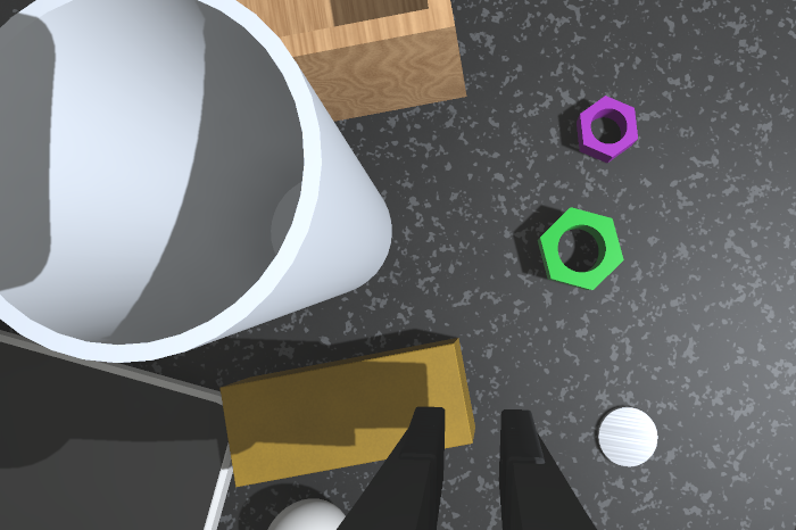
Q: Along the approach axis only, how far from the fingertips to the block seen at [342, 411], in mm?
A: 42 millimetres
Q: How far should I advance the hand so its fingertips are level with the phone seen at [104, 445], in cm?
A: 5.7 centimetres
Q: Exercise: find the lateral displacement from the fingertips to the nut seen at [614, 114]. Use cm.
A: right by 5.1 centimetres
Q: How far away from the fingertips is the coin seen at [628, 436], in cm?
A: 8.2 centimetres
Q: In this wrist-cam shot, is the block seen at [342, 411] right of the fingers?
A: no
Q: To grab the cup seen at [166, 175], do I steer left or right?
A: left
